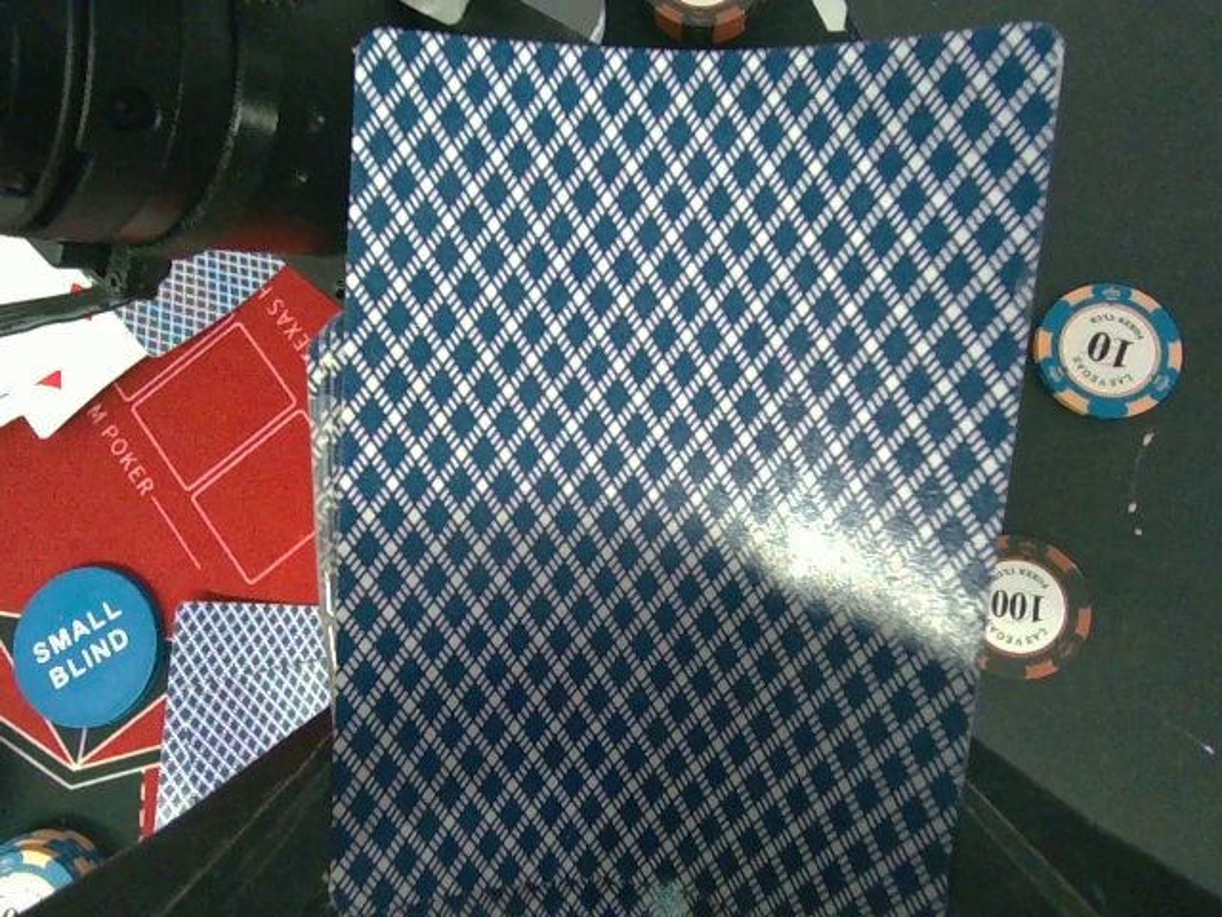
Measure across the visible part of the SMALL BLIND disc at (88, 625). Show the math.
Physical span ≈ 4.9 cm
Endpoints: (88, 568), (88, 728)
Span in pixels = 728 - 568 = 160 px
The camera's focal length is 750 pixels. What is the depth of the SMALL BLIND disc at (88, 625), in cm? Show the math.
Distance = focal length · physical span / span in pixels = 750 · 4.9 / 160 = 23.0 cm
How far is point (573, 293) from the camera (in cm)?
6.6
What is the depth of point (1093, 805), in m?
0.202
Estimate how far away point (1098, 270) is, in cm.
22.0
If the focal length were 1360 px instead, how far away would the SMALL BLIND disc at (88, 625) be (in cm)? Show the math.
Distance = focal length · physical span / span in pixels = 1360 · 4.9 / 160 = 41.7 cm
